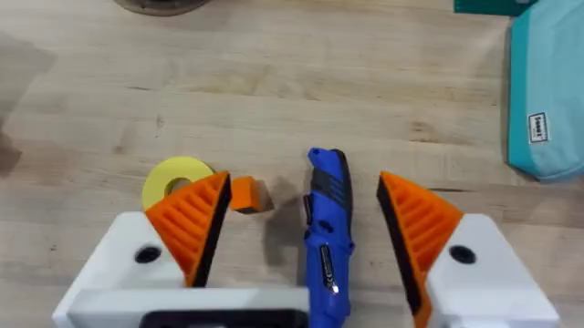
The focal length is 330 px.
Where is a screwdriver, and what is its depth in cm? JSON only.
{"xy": [328, 238], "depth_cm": 35.4}
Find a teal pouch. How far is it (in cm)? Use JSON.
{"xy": [547, 101], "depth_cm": 37.0}
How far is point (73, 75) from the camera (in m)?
0.443
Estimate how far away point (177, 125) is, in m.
0.426
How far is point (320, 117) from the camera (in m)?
0.427
